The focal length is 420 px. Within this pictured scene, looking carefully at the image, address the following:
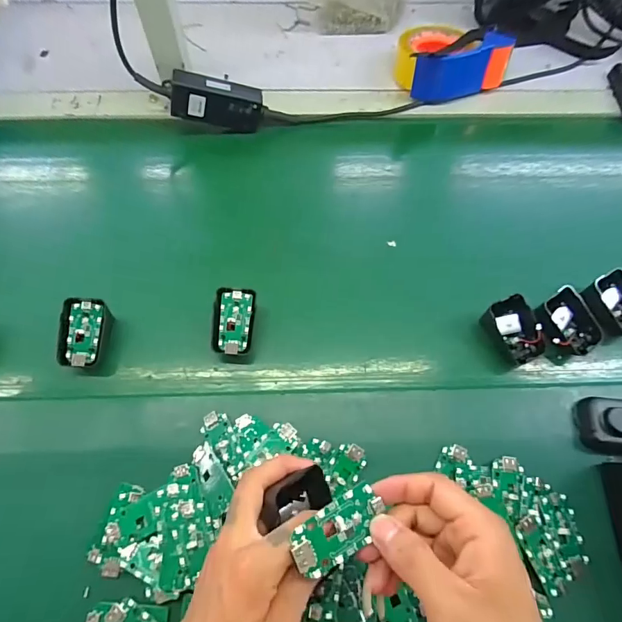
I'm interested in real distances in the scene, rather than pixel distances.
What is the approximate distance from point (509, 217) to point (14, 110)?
0.791 meters

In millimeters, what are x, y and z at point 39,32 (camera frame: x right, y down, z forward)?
(-442, -455, 681)

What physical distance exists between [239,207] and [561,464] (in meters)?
0.587

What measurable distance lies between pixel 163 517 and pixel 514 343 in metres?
0.380

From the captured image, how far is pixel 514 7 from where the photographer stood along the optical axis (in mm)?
718

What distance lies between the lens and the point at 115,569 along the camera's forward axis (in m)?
0.350

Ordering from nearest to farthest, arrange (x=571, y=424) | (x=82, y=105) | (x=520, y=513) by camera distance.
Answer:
(x=520, y=513)
(x=571, y=424)
(x=82, y=105)

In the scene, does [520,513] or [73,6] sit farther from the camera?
[73,6]

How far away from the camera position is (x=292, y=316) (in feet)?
2.581

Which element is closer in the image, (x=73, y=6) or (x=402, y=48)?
(x=402, y=48)

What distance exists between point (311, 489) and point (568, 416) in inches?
11.62

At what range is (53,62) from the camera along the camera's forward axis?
2.169 feet

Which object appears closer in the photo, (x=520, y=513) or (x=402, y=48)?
(x=520, y=513)

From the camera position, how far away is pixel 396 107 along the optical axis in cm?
61.4

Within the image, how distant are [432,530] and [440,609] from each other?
46 mm

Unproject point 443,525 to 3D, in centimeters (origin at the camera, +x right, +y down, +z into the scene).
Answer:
(8.1, 13.1, 25.4)

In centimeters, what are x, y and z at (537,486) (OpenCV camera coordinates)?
(20.9, 16.2, 38.5)

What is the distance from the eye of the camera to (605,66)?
2.147 feet

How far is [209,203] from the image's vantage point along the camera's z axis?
2.343 ft

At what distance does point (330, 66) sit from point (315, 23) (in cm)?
11.5

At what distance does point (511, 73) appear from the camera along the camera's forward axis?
0.648 meters

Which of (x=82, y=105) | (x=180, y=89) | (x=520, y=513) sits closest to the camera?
(x=520, y=513)

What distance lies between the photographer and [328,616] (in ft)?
1.081
